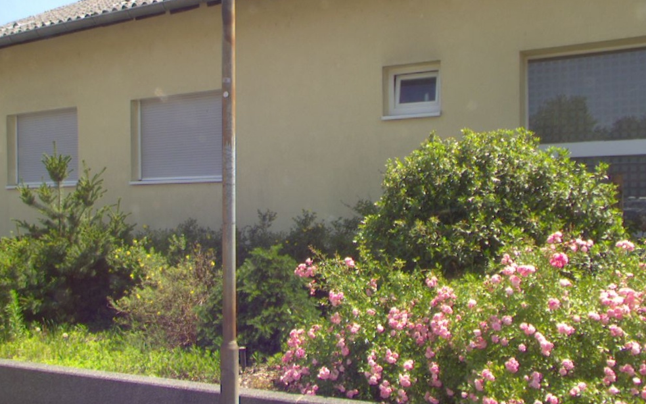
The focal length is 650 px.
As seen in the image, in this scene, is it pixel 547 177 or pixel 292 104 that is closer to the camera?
pixel 547 177

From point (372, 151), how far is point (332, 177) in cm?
60

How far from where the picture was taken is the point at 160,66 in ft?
30.3

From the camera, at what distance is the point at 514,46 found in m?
7.30

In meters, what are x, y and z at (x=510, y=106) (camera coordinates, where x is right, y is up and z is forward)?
(1.99, 0.99, 7.34)

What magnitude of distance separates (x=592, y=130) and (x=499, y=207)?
133 inches

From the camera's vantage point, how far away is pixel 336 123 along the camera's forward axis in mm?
8116

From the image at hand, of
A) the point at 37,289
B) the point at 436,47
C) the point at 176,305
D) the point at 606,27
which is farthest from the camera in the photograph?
the point at 436,47

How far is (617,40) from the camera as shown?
6929 mm

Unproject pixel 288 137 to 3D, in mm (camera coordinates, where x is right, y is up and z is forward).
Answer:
(-463, 802, 8381)

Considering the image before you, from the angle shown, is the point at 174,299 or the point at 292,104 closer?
the point at 174,299

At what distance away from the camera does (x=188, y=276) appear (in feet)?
18.5

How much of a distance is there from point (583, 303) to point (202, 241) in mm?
4684

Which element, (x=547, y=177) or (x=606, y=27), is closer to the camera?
(x=547, y=177)

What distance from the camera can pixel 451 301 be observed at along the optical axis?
3.81 metres

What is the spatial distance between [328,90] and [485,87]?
6.12 feet

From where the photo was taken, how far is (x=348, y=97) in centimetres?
805

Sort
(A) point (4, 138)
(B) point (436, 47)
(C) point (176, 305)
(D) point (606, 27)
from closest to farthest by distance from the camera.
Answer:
(C) point (176, 305)
(D) point (606, 27)
(B) point (436, 47)
(A) point (4, 138)

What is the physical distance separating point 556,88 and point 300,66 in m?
2.96

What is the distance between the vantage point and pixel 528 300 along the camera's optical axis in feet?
11.4

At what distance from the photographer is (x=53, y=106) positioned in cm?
1009

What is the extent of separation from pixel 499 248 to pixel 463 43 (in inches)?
145

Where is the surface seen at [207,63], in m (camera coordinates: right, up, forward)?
(-1.61, 1.85, 8.83)
